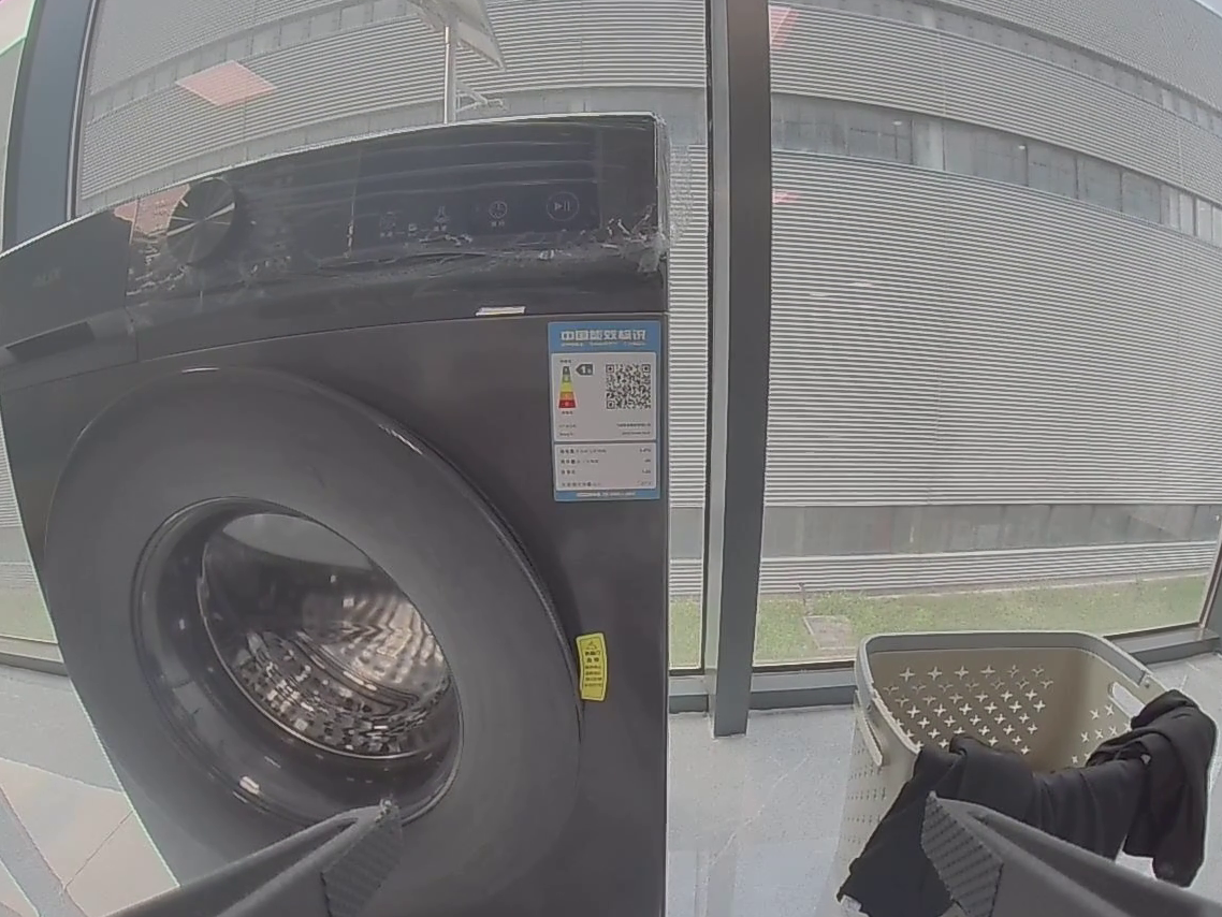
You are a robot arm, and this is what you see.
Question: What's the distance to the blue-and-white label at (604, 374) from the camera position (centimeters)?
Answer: 32.0 cm

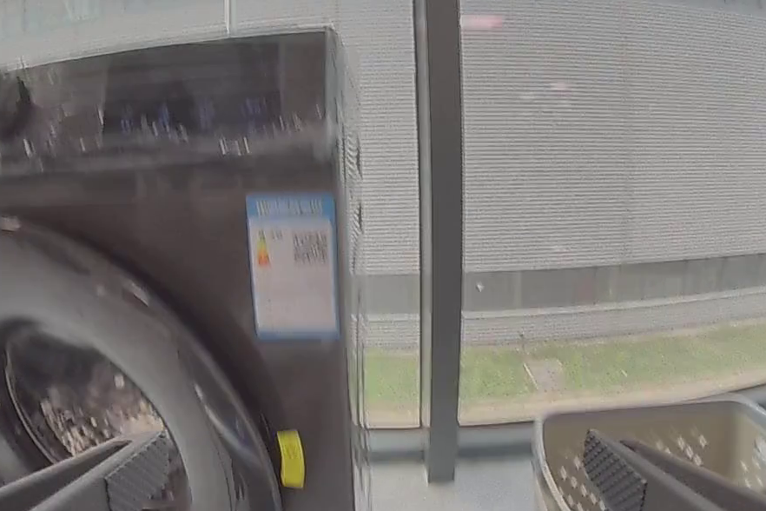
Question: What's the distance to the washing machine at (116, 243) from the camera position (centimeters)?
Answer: 33.8 cm

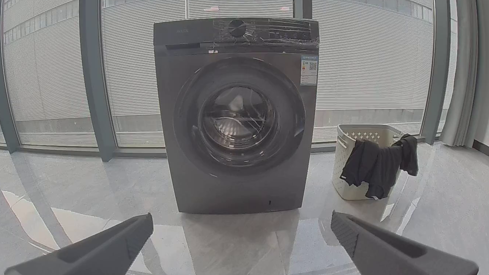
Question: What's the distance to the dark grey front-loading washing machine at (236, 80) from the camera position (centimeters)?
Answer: 64.9 cm

